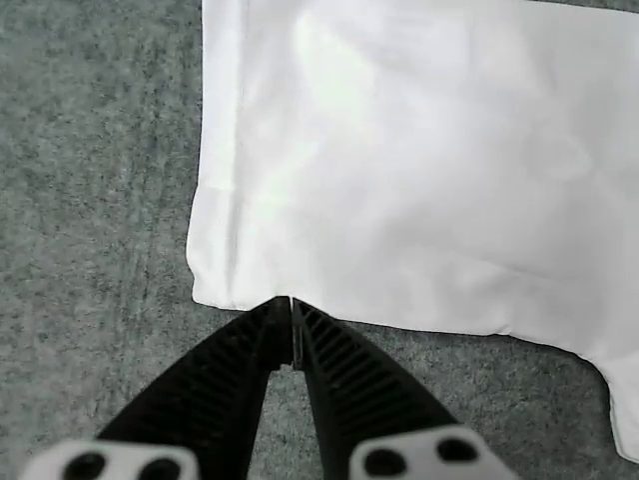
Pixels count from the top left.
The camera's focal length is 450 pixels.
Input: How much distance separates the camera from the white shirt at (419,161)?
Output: 0.205 meters.
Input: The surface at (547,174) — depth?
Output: About 0.207 meters.
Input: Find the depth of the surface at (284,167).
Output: The camera is 0.204 meters from the surface at (284,167).
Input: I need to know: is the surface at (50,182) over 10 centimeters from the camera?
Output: Yes.
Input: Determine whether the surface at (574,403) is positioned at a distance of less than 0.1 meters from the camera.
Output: No.
